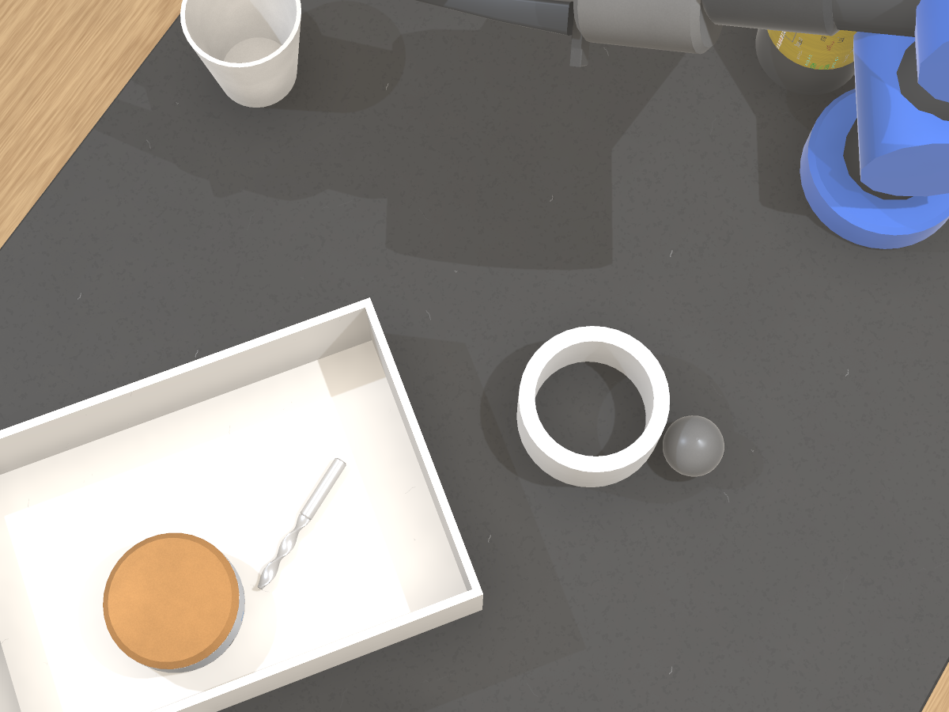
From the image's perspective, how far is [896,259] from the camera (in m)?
1.090

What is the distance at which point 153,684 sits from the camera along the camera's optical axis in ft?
3.302

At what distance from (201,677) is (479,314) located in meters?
0.300

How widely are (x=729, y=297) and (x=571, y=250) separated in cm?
11.3

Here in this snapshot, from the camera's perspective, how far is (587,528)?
1038 millimetres

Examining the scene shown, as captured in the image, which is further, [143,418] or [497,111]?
[497,111]

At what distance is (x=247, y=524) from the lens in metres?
1.035

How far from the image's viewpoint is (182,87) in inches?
44.28

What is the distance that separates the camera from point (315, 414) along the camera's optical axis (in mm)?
1056

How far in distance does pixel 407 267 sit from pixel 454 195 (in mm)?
62

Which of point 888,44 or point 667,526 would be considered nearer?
point 888,44

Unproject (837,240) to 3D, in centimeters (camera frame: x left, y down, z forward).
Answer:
(-25.0, -8.0, 109.4)

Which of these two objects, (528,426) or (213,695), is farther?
(528,426)

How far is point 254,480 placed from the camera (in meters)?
1.043

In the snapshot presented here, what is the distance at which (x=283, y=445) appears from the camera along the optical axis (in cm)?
105.0

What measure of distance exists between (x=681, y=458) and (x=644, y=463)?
39mm

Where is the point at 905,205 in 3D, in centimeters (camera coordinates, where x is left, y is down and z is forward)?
(-28.9, -10.1, 106.4)

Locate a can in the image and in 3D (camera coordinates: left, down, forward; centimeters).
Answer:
(174, 603), at (18.6, 15.3, 98.6)
